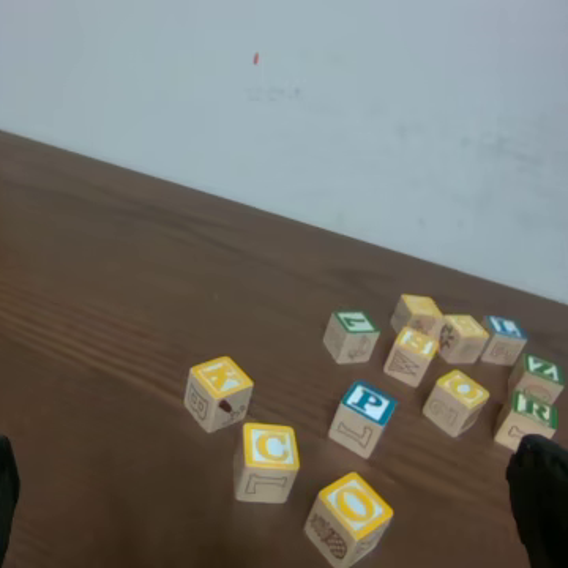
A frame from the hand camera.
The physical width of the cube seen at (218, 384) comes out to 44 mm.
